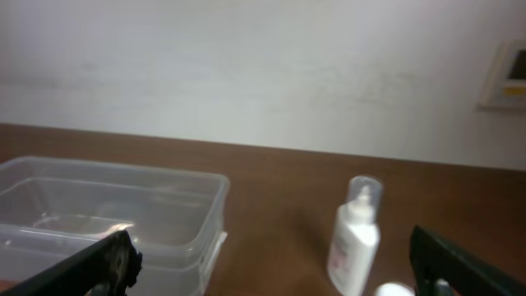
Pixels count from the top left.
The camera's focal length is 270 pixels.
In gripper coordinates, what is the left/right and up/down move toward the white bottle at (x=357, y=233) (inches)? Go 4 in to the right and 5 in down.
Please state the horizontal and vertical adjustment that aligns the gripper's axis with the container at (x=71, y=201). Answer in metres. The alignment correction needed for the container at (x=71, y=201) in the gripper's own frame is 0.30 m to the left and 0.18 m down.
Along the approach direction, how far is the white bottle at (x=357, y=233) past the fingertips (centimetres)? Approx. 13 cm.
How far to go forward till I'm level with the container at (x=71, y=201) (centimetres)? About 27 cm, forward only.
